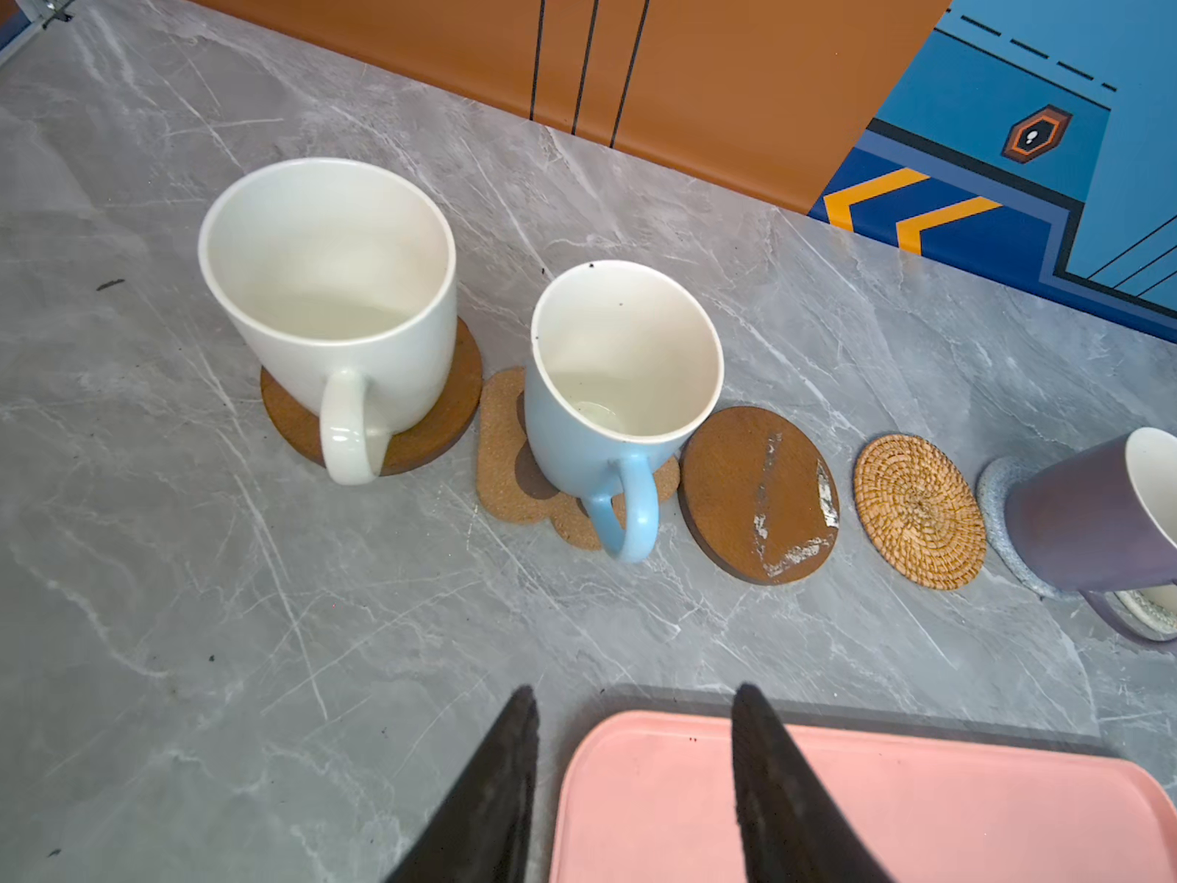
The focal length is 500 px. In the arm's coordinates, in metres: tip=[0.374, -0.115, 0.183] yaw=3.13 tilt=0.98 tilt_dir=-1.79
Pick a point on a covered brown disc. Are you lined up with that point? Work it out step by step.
Covered brown disc: pixel (439, 428)
Spot straight below the gripper: (525, 717)
Offset right in the image ≈ -0.062 m
Offset up in the image ≈ 0.130 m
Image right, in the arm's axes = (cos(yaw), sin(yaw)) = (cos(3.13), sin(3.13)) = (-1.000, 0.012)
Image up, in the arm's axes = (-sin(yaw), cos(yaw)) = (-0.012, -1.000)
Move = offset right × image right + offset up × image up = -0.062 × (-1.000, 0.012) + 0.130 × (-0.012, -1.000) = (0.060, -0.131) m
New position = tip + move = (0.374, -0.115) + (0.060, -0.131) = (0.434, -0.246) m
Distance to move = √(0.060² + (-0.131)²) = 0.144 m
Lined up (within 0.02 m)? 0.144 ≥ 0.02, so no
